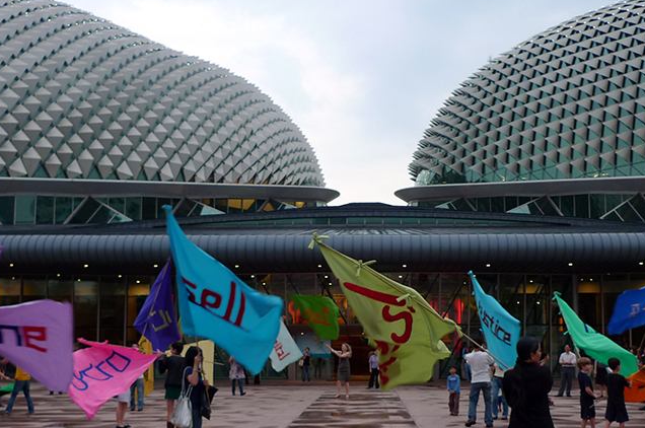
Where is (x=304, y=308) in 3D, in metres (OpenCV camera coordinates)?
(-0.34, 1.83, 14.77)

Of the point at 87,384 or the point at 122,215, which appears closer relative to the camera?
the point at 87,384

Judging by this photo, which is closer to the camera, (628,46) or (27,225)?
(27,225)

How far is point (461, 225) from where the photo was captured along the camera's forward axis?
37.2m

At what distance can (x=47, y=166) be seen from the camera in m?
42.0

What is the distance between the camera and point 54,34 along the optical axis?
4861cm

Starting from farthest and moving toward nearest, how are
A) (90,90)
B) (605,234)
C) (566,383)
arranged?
1. (90,90)
2. (605,234)
3. (566,383)

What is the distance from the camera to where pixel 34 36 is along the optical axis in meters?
47.3

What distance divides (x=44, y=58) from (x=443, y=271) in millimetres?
26747

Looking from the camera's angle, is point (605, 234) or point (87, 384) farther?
point (605, 234)

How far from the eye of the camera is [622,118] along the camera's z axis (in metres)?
45.4

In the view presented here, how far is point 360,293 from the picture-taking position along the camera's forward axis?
33.4 ft

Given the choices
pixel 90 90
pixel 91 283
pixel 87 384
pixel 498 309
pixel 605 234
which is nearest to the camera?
pixel 498 309

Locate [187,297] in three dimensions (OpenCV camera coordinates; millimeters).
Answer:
(-1647, 1025, 9455)

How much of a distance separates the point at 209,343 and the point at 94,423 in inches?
218

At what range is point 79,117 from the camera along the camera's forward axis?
44.2 meters

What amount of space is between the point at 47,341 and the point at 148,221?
29933 millimetres

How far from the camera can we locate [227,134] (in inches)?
2051

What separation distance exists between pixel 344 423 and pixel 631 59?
131 feet

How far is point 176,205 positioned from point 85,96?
26.2 feet

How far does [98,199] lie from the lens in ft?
143

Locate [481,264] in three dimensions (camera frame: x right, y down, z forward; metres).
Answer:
(6.71, 2.12, 32.11)

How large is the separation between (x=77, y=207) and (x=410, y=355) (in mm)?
35701
